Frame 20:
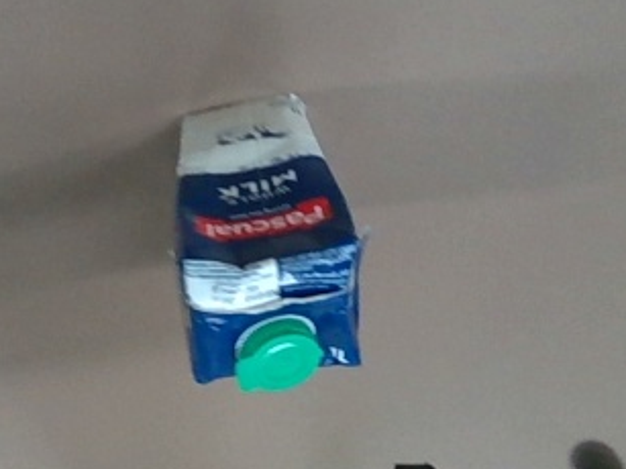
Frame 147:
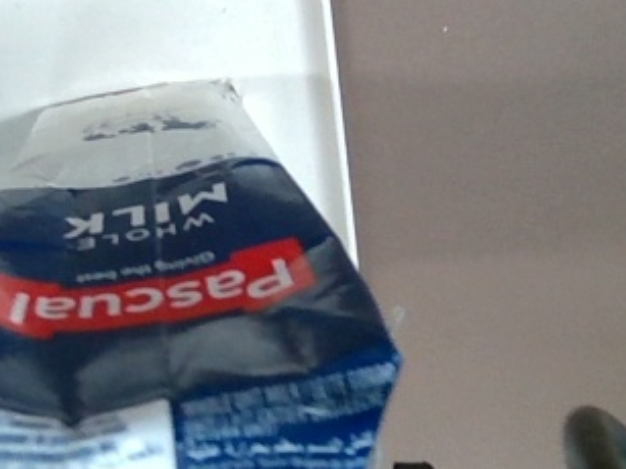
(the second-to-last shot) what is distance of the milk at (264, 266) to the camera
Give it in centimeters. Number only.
31.7
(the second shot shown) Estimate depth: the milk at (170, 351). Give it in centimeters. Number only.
12.5
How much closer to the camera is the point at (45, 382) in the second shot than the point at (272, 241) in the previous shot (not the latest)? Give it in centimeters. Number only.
21.1
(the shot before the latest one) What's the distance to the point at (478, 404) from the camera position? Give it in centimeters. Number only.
60.5
